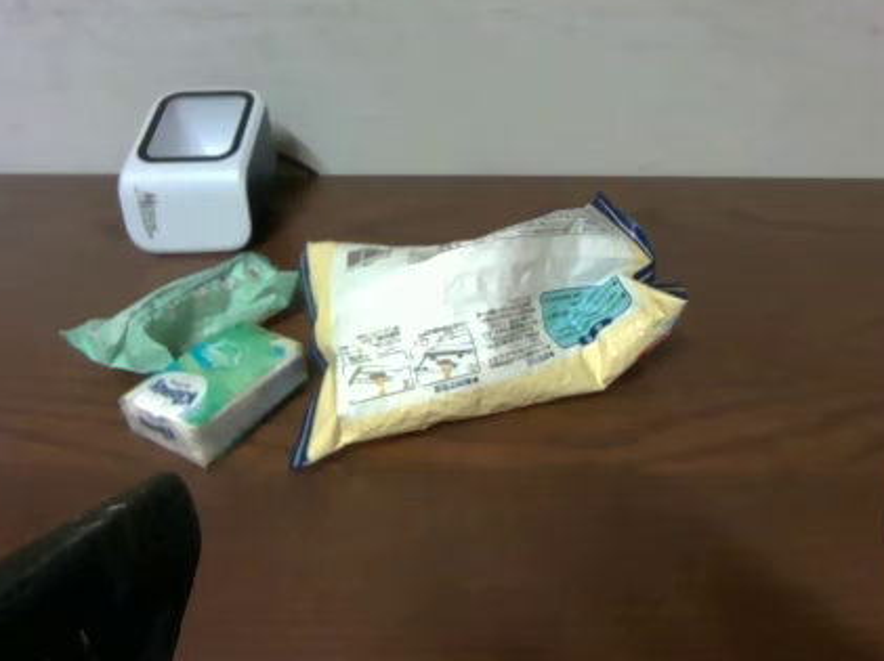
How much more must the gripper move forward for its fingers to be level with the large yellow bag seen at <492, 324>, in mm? Roughly 221 mm.
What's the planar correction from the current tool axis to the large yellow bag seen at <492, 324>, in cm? 2.0 cm left, 8.6 cm down.
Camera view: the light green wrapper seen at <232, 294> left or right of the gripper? Left.
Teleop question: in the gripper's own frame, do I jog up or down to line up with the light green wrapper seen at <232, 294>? Down.
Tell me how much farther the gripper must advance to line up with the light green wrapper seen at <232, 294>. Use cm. Roughly 28.1 cm.
